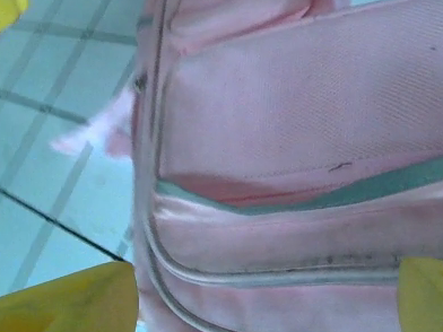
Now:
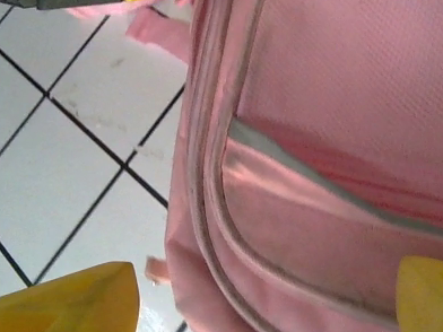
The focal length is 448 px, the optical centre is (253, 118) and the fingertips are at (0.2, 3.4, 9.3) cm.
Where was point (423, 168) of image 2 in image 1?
[277, 175]
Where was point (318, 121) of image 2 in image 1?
[211, 166]
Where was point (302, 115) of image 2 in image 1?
[201, 165]
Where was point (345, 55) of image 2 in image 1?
[222, 118]
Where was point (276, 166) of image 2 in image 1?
[188, 203]
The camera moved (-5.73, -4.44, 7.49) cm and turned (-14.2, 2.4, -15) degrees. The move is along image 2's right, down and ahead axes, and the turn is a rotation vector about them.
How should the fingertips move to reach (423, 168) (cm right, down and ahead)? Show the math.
In image 1: (277, 175)
Lens distortion: small
Corrected for the turn = (277, 175) rotated by (14.2, -2.4, 15) degrees = (257, 66)
Parallax in x = 257 − 423 = -166 px
Pixels from centre = 257 − 253 = 4 px
Depth = (focal length × move right − pixels from centre × move ahead) ÷ parallax = (448 × (-5.73) − 4 × 7.49) ÷ (-166) = (-2567.04 − 29.96) ÷ (-166) = -2597 ÷ (-166) = 15.6 cm
Right of the camera = (x − centre x) × depth ÷ focal length = (423 − 253) × 15.6 ÷ 448 = 5.9 cm
Down from the camera = (y − centre y) × depth ÷ focal length = (168 − 118) × 15.6 ÷ 448 = 1.7 cm
Offset = (right, down, depth) − fingertips = (5.9, 1.7, 15.6) − (0.2, 3.4, 9.3) = (5.7, -1.7, 6.3) cm
Between the fingers? no
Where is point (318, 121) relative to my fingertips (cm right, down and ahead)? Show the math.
In image 1: (211, 166)
Lens distortion: small
Corrected for the turn = (211, 166) rotated by (14.2, -2.4, 15) degrees = (195, 40)
Parallax in x = 195 − 318 = -123 px
Pixels from centre = 195 − 253 = -58 px
Depth = (focal length × move right − pixels from centre × move ahead) ÷ parallax = (448 × (-5.73) − (-58) × 7.49) ÷ (-123) = (-2567.04 − (-434.42)) ÷ (-123) = -2132.62 ÷ (-123) = 17.3 cm
Right of the camera = (x − centre x) × depth ÷ focal length = (318 − 253) × 17.3 ÷ 448 = 2.5 cm
Down from the camera = (y − centre y) × depth ÷ focal length = (121 − 118) × 17.3 ÷ 448 = 0.1 cm
Offset = (right, down, depth) − fingertips = (2.5, 0.1, 17.3) − (0.2, 3.4, 9.3) = (2.3, -3.3, 8.0) cm
Between the fingers? no
